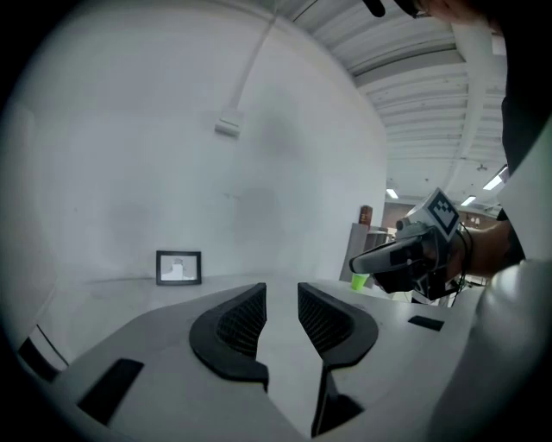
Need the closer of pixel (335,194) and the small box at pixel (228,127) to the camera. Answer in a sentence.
In the comparison between pixel (335,194) and the small box at pixel (228,127), the closer to the camera is the small box at pixel (228,127).
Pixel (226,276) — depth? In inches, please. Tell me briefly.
In camera coordinates, pixel (226,276) has a depth of 18.5 inches.
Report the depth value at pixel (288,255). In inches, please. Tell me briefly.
The camera is separated from pixel (288,255) by 25.5 inches.
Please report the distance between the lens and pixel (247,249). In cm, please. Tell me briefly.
From the lens, pixel (247,249) is about 51.8 centimetres away.
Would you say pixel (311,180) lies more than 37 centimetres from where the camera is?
Yes
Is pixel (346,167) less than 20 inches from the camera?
No
